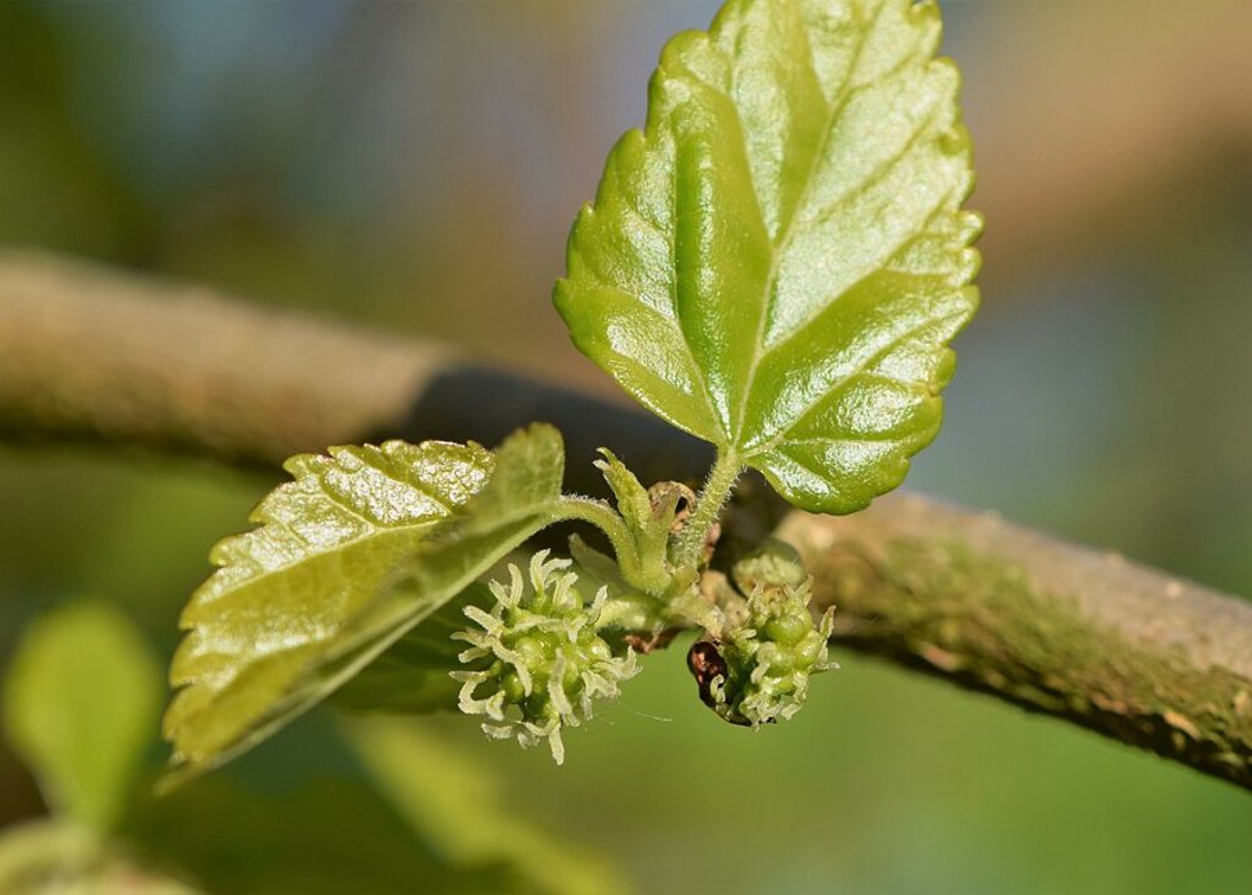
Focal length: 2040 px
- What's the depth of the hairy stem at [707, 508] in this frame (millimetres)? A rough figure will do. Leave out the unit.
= 108
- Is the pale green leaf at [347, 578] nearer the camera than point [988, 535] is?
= Yes
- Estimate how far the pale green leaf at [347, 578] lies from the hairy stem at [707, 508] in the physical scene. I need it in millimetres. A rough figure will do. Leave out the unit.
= 19
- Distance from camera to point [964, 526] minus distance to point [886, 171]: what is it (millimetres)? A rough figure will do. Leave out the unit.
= 29
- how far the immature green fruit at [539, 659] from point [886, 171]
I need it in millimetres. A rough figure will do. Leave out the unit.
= 34
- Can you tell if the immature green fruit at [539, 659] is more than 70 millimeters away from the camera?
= Yes
